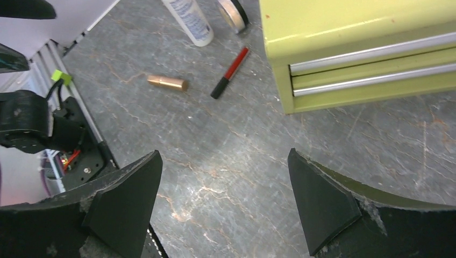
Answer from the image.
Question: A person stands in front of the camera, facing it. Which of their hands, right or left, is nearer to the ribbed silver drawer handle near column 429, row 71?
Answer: left

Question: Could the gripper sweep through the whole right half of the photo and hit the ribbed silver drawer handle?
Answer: yes

